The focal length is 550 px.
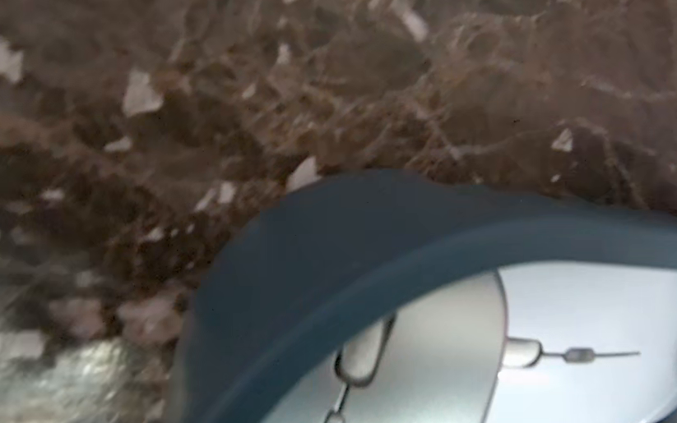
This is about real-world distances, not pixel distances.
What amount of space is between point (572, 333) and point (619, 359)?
0.061 ft

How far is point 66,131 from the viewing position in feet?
0.360

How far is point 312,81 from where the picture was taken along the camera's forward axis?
11.9 centimetres

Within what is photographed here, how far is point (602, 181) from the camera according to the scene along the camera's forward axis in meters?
0.151

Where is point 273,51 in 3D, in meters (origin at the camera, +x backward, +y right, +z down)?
(-0.115, -0.013, -0.031)

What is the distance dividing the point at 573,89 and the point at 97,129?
0.112m

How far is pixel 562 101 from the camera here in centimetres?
13.9

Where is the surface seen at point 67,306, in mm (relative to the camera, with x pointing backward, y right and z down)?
(-121, -54, 18)

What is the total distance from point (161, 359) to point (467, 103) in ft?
0.293

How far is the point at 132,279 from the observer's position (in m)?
0.123

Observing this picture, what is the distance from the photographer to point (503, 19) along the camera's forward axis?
127mm

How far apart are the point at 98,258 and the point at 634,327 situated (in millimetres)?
125

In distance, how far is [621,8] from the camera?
13.5cm

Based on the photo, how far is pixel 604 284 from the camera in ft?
0.417

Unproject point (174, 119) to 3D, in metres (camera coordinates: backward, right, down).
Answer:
(-0.114, -0.032, -0.018)

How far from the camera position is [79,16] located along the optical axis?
10.4cm
